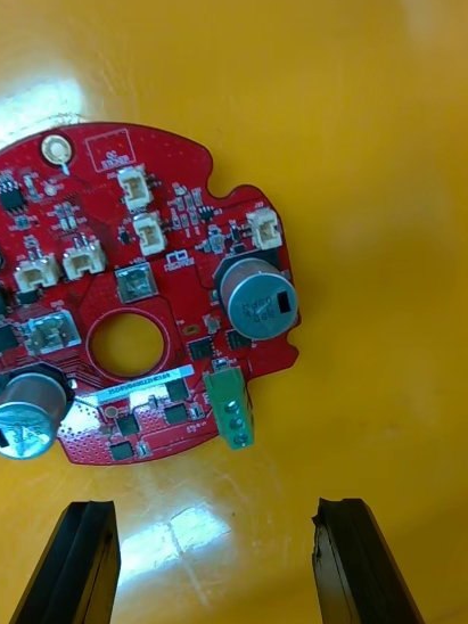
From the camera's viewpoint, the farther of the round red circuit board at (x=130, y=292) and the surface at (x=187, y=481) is the surface at (x=187, y=481).
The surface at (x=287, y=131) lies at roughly 12 cm from the camera.
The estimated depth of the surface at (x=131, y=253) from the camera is 11 cm.
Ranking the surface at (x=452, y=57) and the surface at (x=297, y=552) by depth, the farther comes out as the surface at (x=297, y=552).
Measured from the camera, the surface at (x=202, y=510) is 14 cm away.
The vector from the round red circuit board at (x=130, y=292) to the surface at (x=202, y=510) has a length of 7 cm.
